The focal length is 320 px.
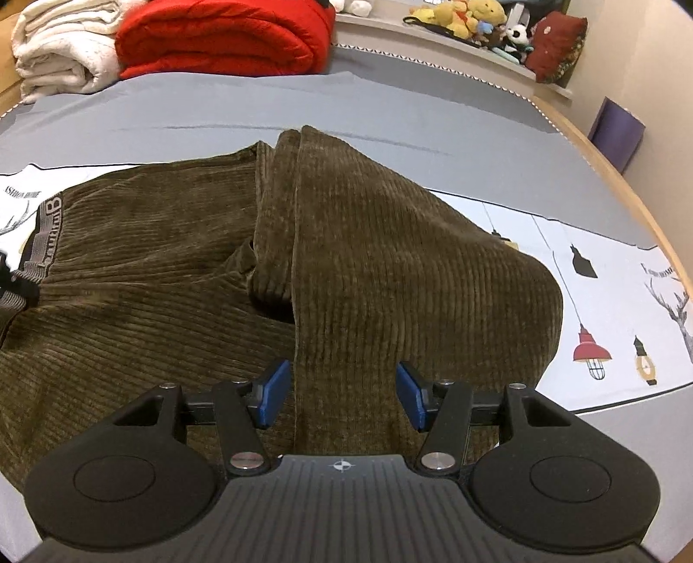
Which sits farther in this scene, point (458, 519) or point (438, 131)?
point (438, 131)

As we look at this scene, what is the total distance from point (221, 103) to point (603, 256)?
0.781 meters

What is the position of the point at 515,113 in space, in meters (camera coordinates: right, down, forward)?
(0.569, -0.589, 0.829)

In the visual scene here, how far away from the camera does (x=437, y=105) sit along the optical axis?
69.0 centimetres

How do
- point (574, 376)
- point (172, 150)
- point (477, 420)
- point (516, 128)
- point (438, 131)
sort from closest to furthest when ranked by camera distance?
point (477, 420) → point (574, 376) → point (172, 150) → point (438, 131) → point (516, 128)

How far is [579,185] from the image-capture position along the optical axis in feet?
1.918

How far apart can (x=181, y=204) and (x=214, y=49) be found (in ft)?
1.936

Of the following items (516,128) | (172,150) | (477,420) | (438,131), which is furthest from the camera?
(516,128)

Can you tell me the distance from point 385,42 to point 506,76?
0.528 meters

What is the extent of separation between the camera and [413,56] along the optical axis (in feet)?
3.329

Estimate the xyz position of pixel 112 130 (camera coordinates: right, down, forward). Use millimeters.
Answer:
(-458, -322, 458)

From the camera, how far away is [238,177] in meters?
0.380

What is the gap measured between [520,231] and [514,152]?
32.1 cm

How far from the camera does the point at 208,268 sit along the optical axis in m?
0.275

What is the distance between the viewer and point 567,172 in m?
0.613

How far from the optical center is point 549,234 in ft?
1.391

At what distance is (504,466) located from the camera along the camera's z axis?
0.168ft

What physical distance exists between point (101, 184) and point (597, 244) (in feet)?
2.626

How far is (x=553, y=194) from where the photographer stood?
517mm

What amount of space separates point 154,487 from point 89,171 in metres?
0.557

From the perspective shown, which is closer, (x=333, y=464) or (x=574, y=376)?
(x=333, y=464)

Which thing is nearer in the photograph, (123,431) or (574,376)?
(123,431)

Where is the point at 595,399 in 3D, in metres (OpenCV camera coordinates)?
(0.282, 0.119, 0.262)
